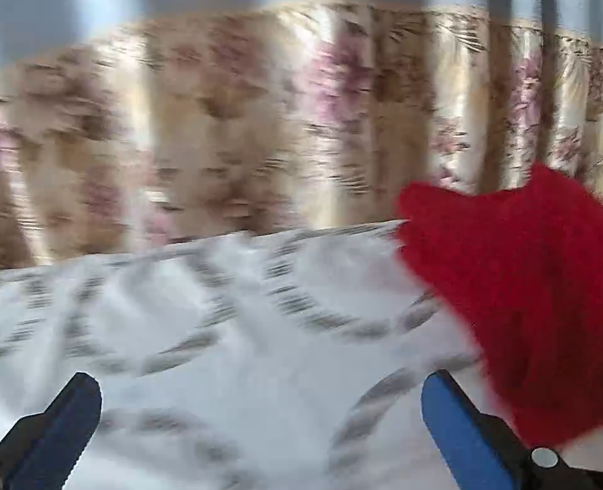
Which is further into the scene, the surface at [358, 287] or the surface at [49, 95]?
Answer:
the surface at [49, 95]
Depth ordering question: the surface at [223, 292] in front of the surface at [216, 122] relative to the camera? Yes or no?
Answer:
yes
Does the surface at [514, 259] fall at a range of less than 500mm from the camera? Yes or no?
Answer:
yes
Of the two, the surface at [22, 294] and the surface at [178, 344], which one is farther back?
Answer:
the surface at [22, 294]
